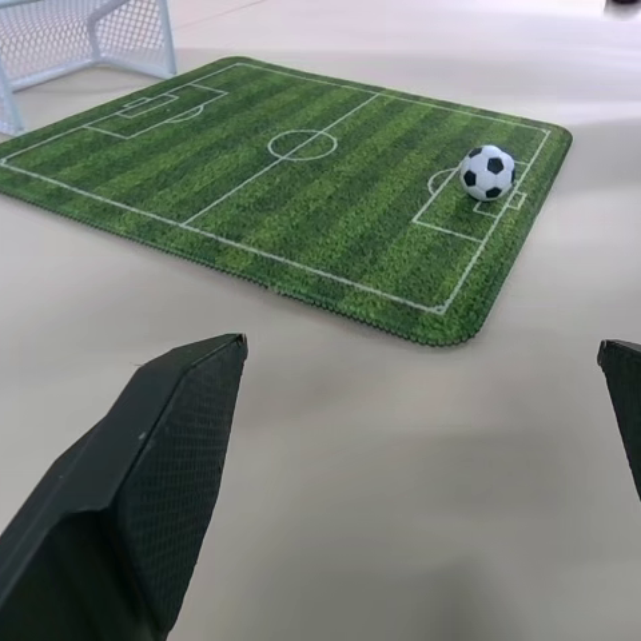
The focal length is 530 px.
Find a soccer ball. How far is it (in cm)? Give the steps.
Location: (488, 170)
Endpoints: (468, 153), (507, 192)
Apparent span = √((507 - 468)² + (192 - 153)²) = 55 px
Physical span ≈ 2.3 cm
Distance = focal length × physical span / apparent span = 530 × 2.3 / 55 = 22.2 cm
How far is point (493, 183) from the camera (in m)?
0.214
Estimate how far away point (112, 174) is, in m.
0.227
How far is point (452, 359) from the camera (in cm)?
15.6
